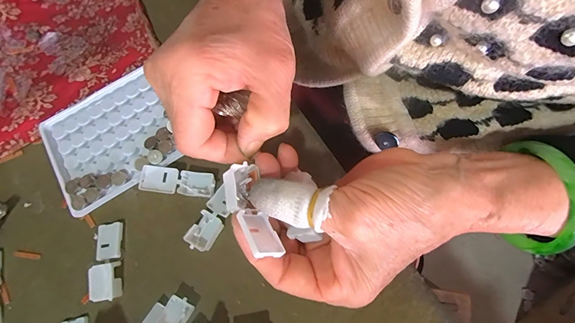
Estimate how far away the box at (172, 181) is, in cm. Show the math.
Edges: (139, 177), (215, 185)
True span ≈ 5.9 cm
Span in the image = sqrt((215 - 139)^2 + (185 - 177)^2) = 76 px
Focal length ≈ 320 px
Distance from the camera = focal length * true span / span in the image = 320 * 5.9 / 76 = 24.8 cm
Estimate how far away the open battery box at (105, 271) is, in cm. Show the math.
Edges: (105, 224), (105, 300)
True span ≈ 5.7 cm
Span in the image = 300 - 224 = 76 px
Distance from the camera = focal length * true span / span in the image = 320 * 5.7 / 76 = 24.0 cm
